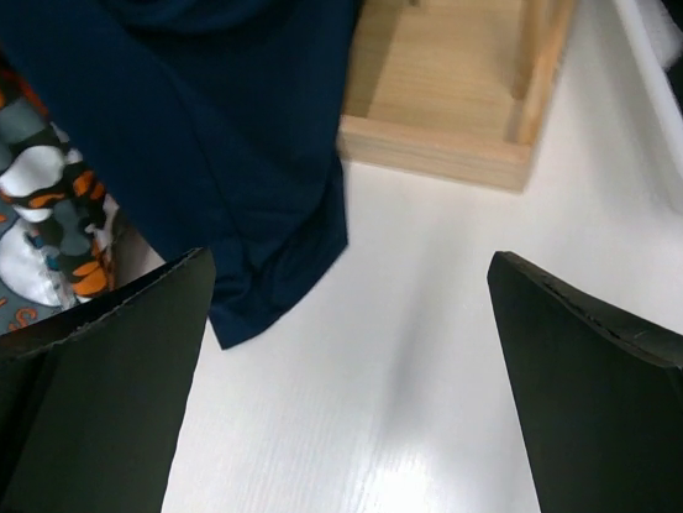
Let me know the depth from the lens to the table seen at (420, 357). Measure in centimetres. 39.6 centimetres
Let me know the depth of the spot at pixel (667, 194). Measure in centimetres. 39.4 centimetres
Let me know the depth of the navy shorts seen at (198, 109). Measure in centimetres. 30.7 centimetres
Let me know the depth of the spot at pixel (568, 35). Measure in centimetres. 47.3 centimetres
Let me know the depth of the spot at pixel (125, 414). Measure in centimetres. 9.9 centimetres
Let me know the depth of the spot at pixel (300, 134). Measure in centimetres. 39.2 centimetres
